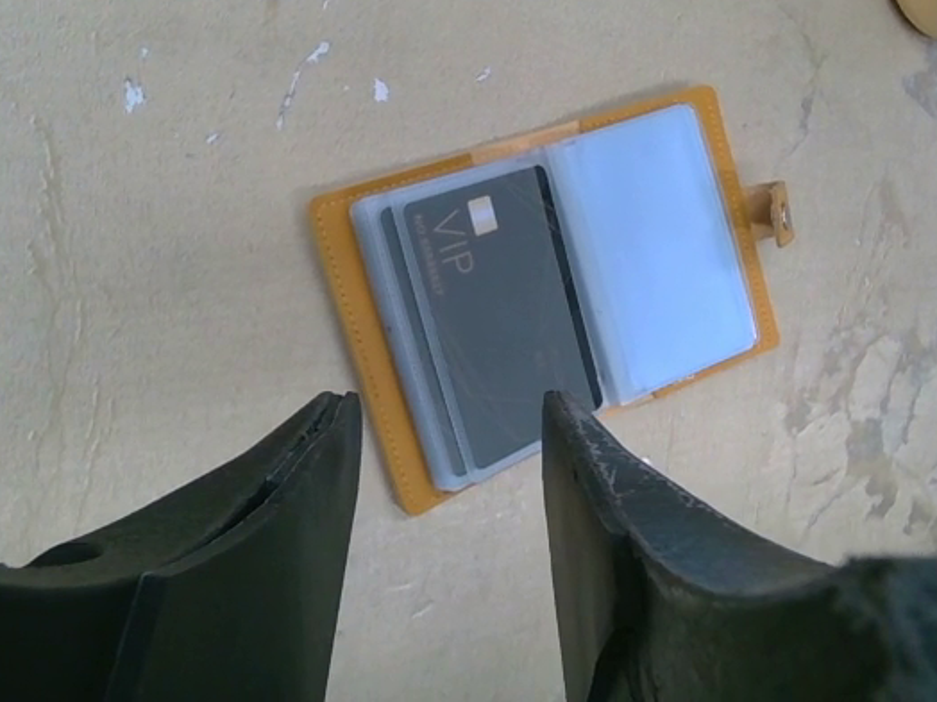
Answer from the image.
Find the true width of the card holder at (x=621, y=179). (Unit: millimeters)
98
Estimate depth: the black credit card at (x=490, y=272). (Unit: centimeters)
24.0
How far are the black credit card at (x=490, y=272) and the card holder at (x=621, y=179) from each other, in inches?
2.4
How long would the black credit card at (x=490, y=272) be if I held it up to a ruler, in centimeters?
8.4
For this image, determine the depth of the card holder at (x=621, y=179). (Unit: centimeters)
26.5
